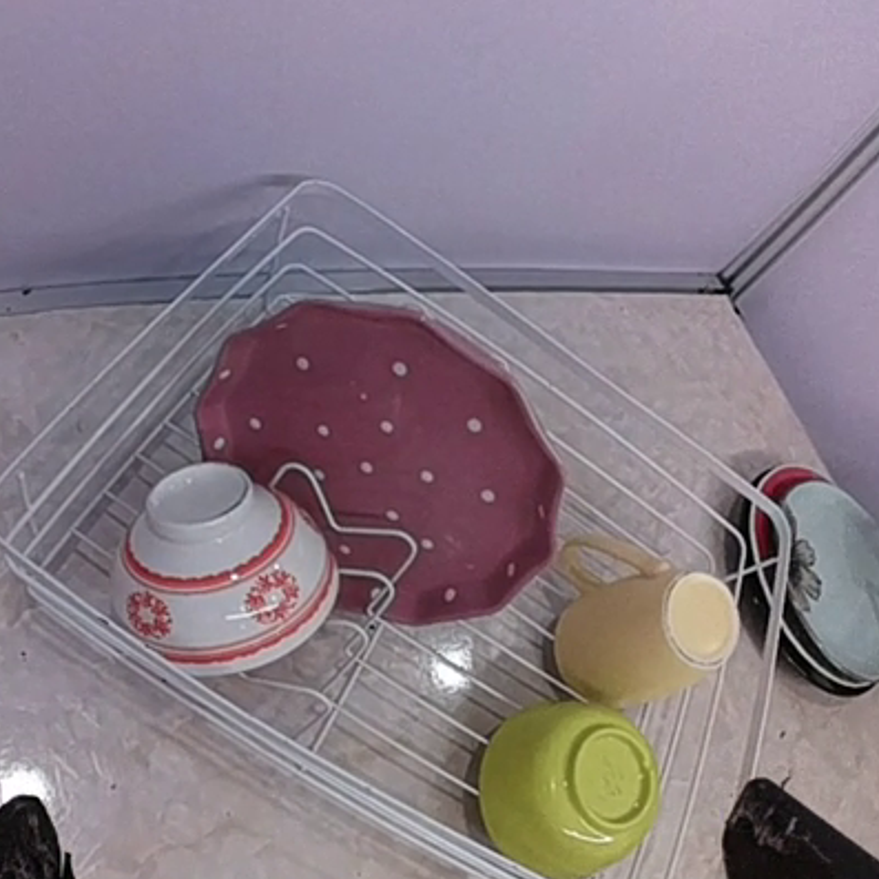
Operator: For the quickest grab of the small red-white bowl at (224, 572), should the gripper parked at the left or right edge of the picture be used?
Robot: left
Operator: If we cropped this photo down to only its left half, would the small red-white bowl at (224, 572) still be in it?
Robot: yes
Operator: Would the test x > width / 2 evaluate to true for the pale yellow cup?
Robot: yes
